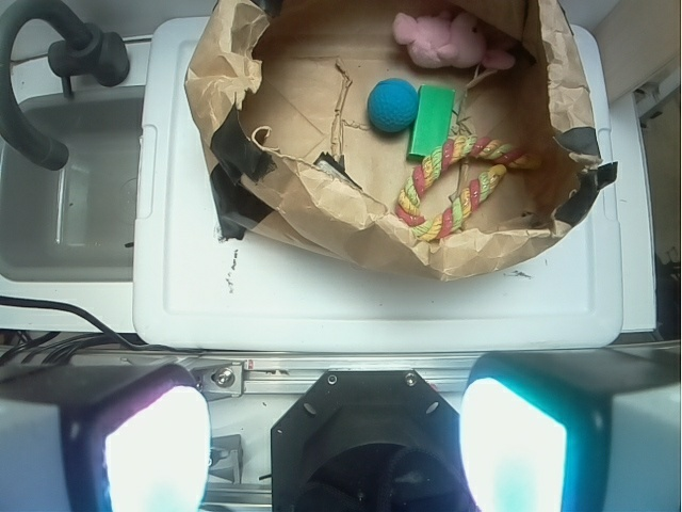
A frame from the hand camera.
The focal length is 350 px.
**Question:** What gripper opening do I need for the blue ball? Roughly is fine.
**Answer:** about 4 cm

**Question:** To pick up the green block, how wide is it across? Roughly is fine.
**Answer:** about 3 cm

